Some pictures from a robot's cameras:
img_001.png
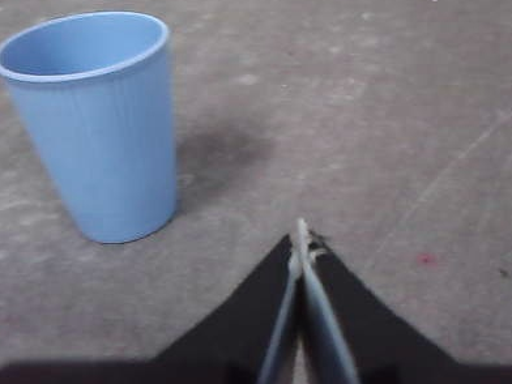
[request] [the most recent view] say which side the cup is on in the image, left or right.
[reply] Left.
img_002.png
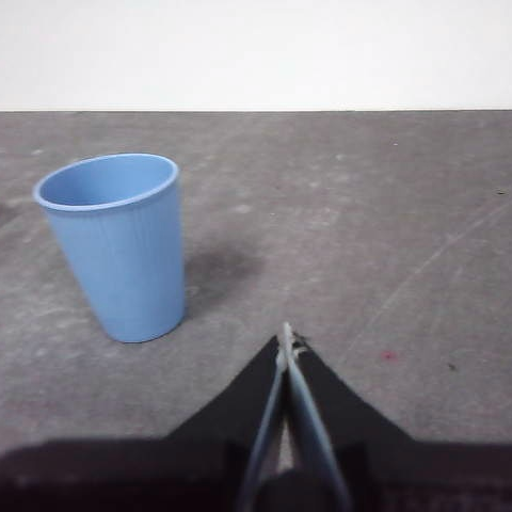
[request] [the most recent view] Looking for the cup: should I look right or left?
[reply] Left.
